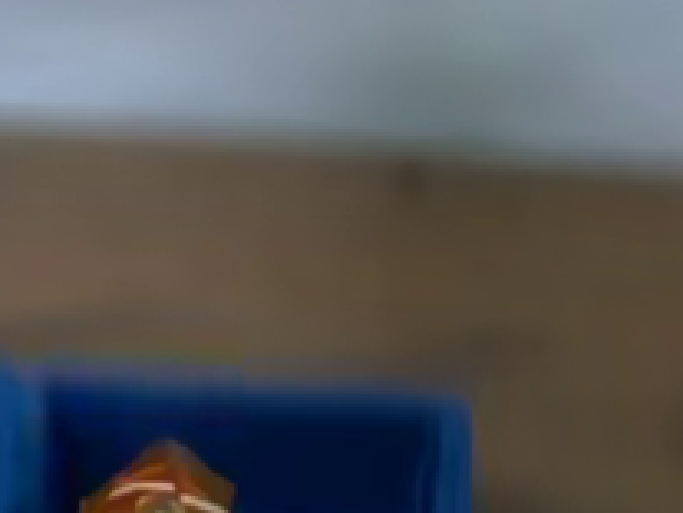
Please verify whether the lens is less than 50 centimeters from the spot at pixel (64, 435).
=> yes
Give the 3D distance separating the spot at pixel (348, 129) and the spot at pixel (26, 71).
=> 10.1 centimeters
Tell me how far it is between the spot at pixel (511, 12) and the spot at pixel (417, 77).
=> 3.5 centimeters
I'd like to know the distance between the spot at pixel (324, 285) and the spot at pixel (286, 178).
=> 4.2 centimeters
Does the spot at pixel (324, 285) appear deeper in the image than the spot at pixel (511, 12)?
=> yes
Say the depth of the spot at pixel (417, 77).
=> 33.2 centimeters
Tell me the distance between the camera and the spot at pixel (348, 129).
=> 36.3 centimeters
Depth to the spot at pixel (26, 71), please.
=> 33.4 centimeters
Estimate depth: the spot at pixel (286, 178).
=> 37.9 centimeters
